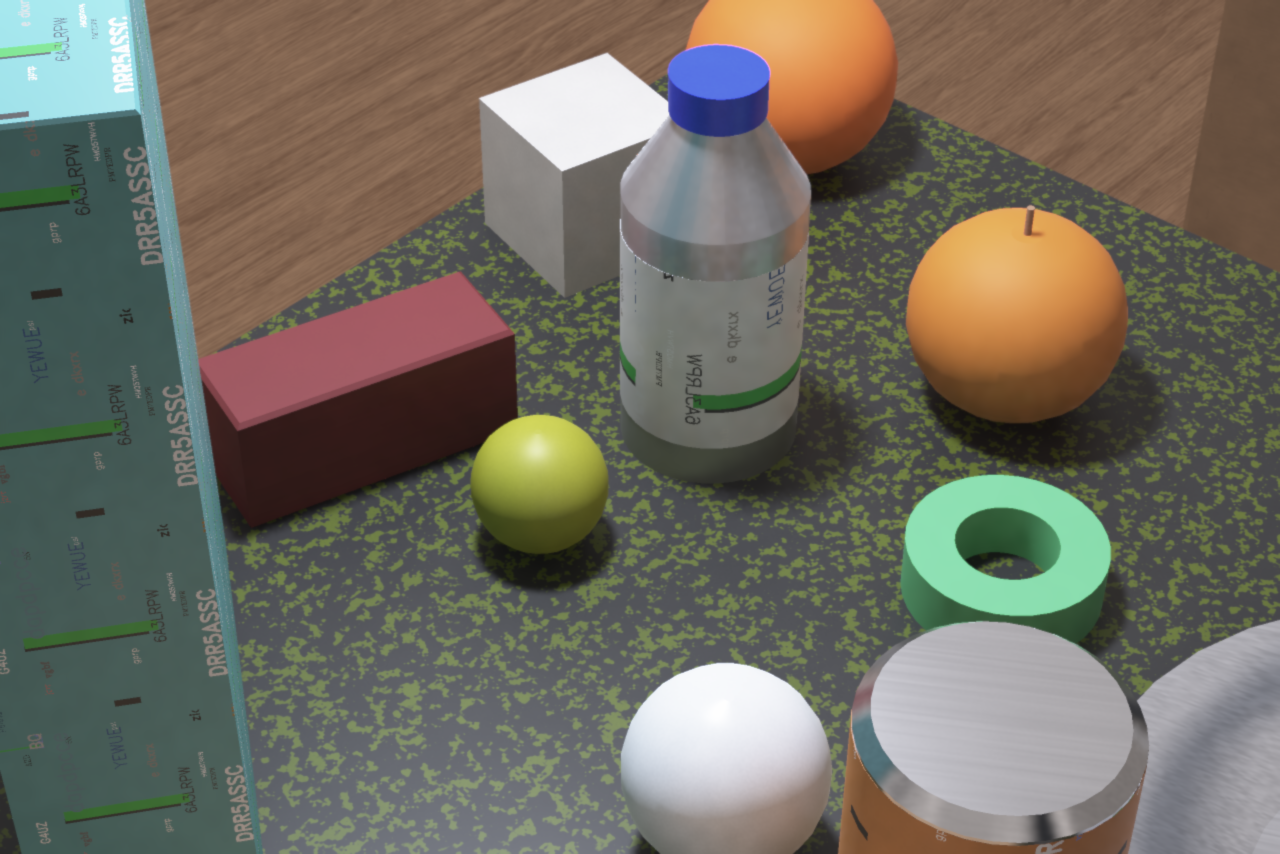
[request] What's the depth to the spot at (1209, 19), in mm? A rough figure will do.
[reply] 2733 mm
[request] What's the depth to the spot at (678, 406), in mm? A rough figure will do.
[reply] 749 mm
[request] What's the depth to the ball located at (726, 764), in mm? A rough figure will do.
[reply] 610 mm
